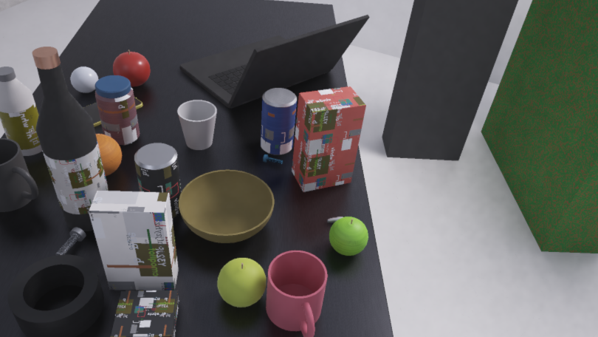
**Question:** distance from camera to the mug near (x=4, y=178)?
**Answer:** 79.8 cm

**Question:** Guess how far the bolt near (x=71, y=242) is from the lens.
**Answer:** 77.9 cm

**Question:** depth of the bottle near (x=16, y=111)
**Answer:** 88.5 cm

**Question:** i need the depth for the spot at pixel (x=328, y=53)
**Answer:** 117.3 cm

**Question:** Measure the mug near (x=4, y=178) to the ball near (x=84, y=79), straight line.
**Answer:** 35.5 cm

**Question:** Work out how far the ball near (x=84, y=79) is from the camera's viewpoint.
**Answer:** 108.6 cm

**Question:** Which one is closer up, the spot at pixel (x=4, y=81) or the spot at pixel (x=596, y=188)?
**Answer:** The spot at pixel (x=4, y=81)

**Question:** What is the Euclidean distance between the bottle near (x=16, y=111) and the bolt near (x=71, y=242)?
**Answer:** 27.9 cm

